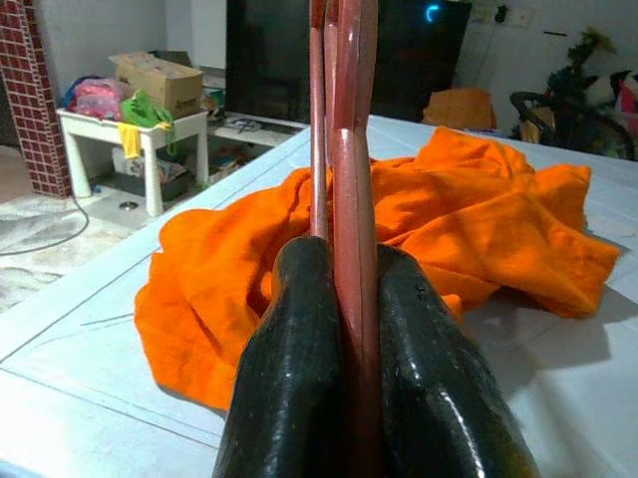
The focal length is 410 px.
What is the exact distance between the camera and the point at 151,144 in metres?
1.67

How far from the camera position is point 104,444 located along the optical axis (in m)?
0.15

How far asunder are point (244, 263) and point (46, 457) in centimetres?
9.5

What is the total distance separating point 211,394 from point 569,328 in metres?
0.22

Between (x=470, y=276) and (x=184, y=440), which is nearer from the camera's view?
(x=184, y=440)

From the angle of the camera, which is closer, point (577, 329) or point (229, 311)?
point (229, 311)

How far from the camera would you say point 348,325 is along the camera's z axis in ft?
0.22

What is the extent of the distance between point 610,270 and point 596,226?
18.9 cm

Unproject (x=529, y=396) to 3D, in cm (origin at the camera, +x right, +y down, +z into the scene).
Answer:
(10.4, 8.0, 20.3)

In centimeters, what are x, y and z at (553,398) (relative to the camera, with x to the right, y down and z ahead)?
(11.6, 8.2, 20.4)

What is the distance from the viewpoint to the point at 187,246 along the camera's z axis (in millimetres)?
198

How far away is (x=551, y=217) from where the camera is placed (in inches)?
11.24

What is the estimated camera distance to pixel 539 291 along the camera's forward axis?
0.759ft

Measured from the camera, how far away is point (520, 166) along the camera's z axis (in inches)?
13.41

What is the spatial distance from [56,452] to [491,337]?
21.7cm

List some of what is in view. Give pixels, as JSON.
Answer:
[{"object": "hanger", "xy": [344, 150]}]

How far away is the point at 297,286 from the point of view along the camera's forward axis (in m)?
0.07

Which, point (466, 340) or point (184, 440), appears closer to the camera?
point (466, 340)
